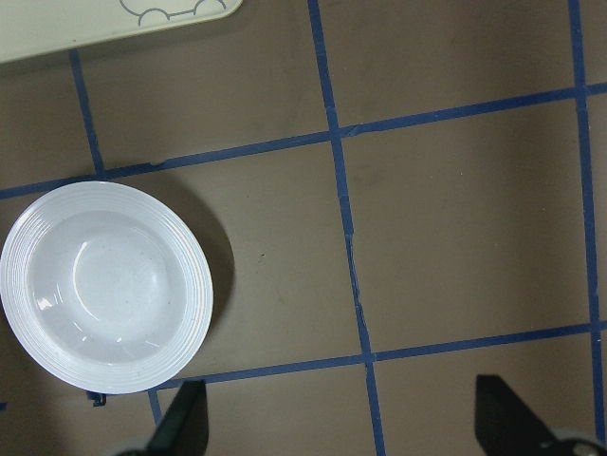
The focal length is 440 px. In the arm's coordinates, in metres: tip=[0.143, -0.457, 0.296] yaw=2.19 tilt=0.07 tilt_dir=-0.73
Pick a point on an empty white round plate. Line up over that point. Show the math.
Empty white round plate: pixel (105, 286)
Where the gripper would land: (336, 252)
Gap right in the picture ≈ -0.249 m
Gap up in the picture ≈ -0.034 m
Picture right, in the arm's axes = (cos(yaw), sin(yaw)) = (cos(2.19), sin(2.19)) = (-0.580, 0.814)
Picture up, in the arm's axes = (-sin(yaw), cos(yaw)) = (-0.814, -0.580)
Move = gap right · picture right + gap up · picture up = -0.249 · (-0.580, 0.814) + (-0.034) · (-0.814, -0.580) = (0.172, -0.183) m
New position = tip + move = (0.143, -0.457) + (0.172, -0.183) = (0.315, -0.640) m
Distance to move = √(0.172² + (-0.183)²) = 0.251 m
Lined up before moving (within 0.02 m)? 0.251 ≥ 0.02, so no
